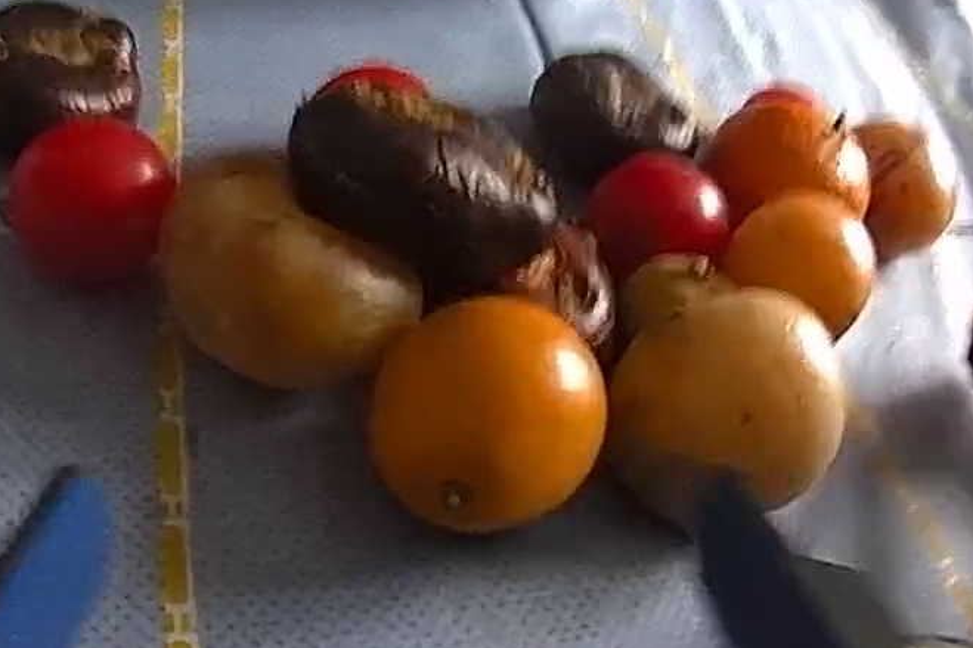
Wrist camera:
The width across the orange fruit located at [487, 403] works out to 37 millimeters.
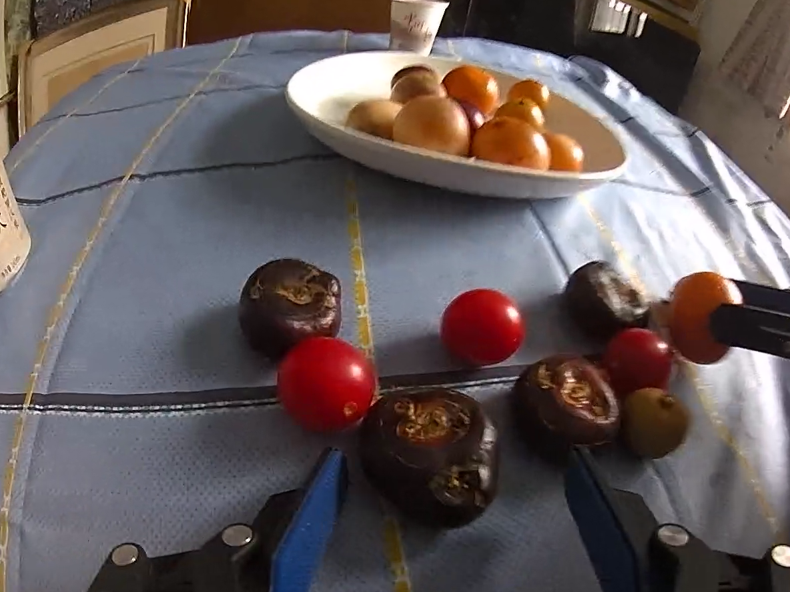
The width across the dark brown fruit located at [430, 447] works out to 40 millimeters.
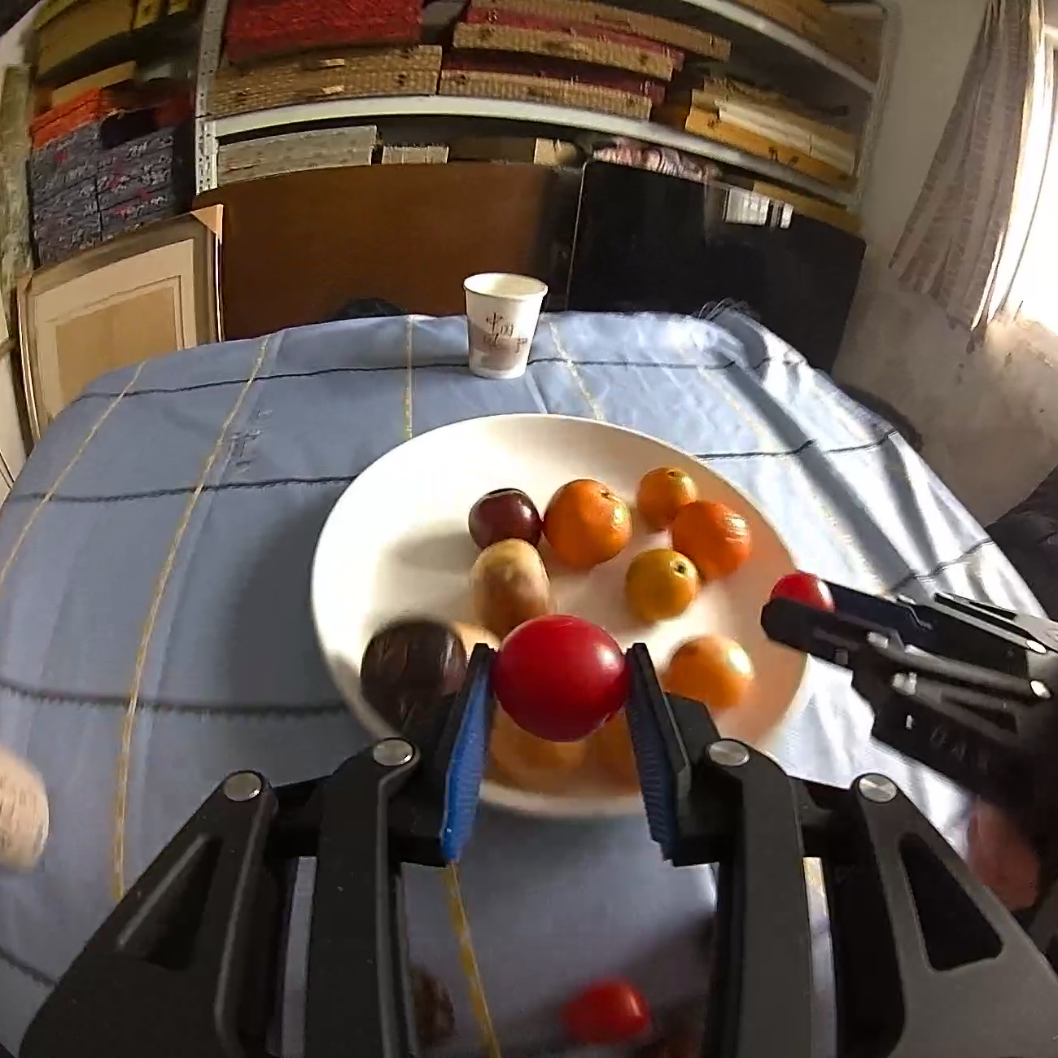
The width across the red tomato located at [558, 670] works out to 29 millimeters.
